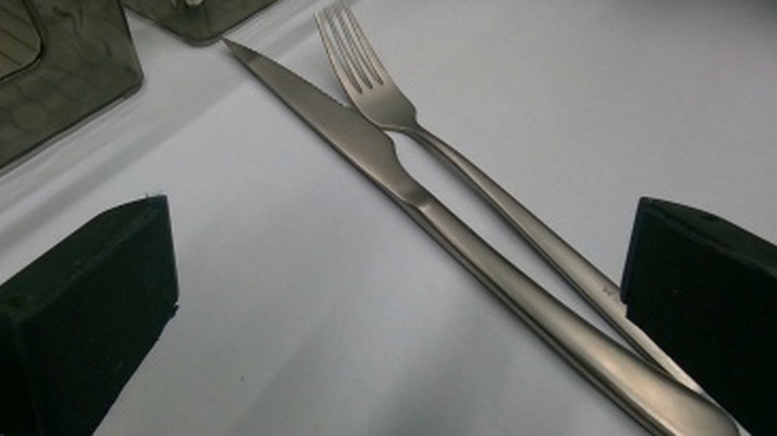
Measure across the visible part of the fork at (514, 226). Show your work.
Physical span ≈ 18.1 cm
Opposite edges: (315, 20), (635, 350)
Apparent span = √((635 − 315)² + (350 − 20)²) = 460 px
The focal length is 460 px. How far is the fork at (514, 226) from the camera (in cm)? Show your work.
Depth = focal length × physical span ÷ apparent span = 460 × 18.1 ÷ 460 = 18.1 cm
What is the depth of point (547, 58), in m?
0.23
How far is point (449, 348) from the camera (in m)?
0.14
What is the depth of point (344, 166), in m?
0.18
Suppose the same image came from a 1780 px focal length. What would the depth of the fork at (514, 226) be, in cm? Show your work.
Depth = focal length × physical span ÷ apparent span = 1780 × 18.1 ÷ 460 = 70.0 cm
